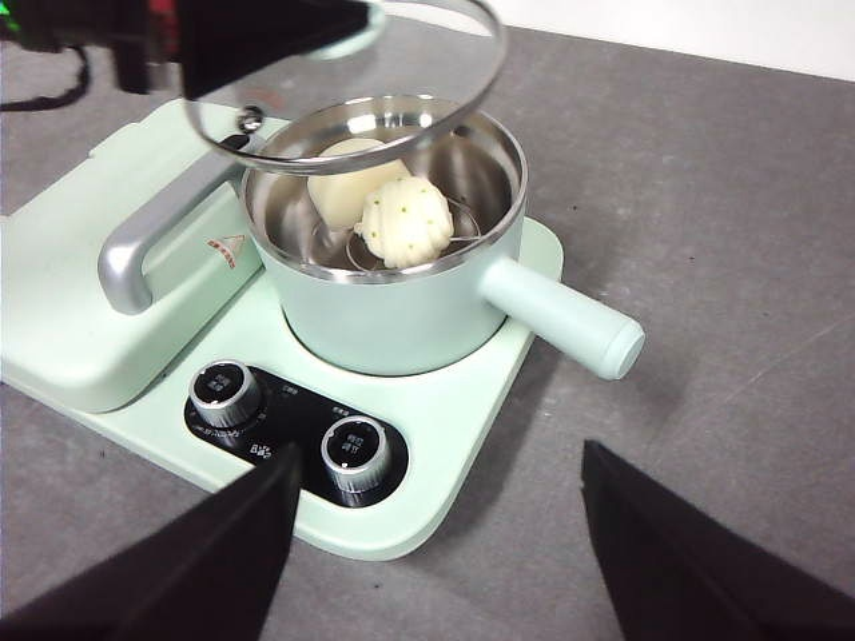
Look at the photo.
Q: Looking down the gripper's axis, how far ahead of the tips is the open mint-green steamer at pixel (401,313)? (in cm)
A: approximately 18.2cm
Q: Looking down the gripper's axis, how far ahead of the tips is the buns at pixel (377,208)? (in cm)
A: approximately 24.0cm
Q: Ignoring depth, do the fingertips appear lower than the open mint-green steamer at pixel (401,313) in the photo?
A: yes
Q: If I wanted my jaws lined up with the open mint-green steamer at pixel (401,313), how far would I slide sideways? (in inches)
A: left: 0.8in
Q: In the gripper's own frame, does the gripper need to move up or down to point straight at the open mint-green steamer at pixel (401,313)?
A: down
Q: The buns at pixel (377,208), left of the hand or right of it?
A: left
